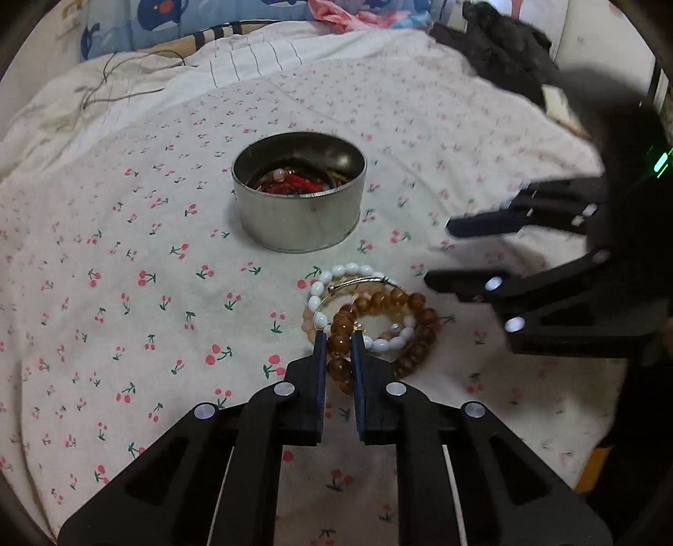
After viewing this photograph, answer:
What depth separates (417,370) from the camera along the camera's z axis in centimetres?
13.6

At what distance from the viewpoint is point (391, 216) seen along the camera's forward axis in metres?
0.205

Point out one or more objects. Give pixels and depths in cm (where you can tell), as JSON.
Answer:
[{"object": "thin dark cord", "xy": [126, 96]}, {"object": "thin metal bangle", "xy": [362, 279]}, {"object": "black garment", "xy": [505, 46]}, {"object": "white bead bracelet", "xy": [320, 290]}, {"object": "round metal tin", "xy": [295, 223], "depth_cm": 16.0}, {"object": "amber bead bracelet", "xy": [391, 299]}]

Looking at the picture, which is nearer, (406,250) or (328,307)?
(328,307)

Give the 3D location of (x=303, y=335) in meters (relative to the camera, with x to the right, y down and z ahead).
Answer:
(-0.019, 0.036, 0.149)

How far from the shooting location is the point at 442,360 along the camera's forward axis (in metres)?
0.137

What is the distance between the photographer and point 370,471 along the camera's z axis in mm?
93

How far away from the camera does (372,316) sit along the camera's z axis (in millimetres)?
160

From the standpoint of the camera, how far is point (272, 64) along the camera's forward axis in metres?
0.460

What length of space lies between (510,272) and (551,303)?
0.029 metres

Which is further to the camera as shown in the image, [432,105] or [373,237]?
[432,105]

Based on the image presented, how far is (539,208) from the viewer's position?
4.80 inches

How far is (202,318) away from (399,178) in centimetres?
20.2

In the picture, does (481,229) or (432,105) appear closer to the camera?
(481,229)

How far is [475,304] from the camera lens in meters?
0.157

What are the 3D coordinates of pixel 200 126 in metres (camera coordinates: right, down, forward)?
(-0.186, -0.205, 0.282)

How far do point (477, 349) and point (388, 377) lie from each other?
8.5cm

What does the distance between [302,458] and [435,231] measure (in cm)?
18.6
